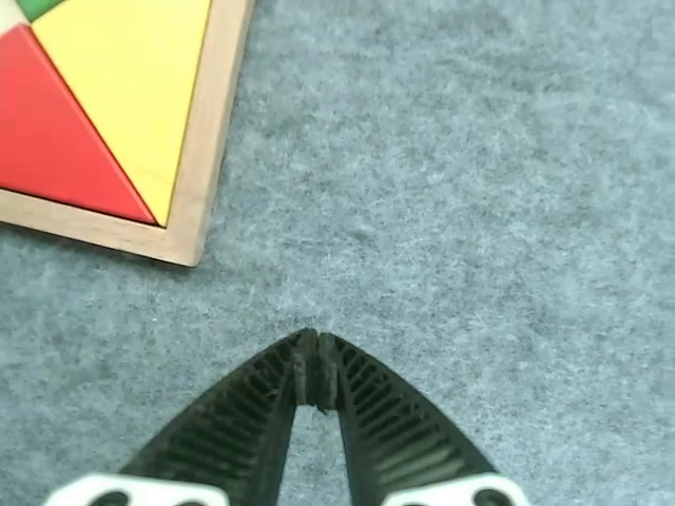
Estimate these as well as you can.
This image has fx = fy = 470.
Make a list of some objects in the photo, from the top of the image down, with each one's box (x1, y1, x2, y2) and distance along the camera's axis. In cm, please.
- yellow triangle block: [34, 0, 211, 226], 14.2 cm
- wooden tangram tray: [0, 0, 254, 266], 14.4 cm
- red triangle block: [0, 25, 155, 225], 14.5 cm

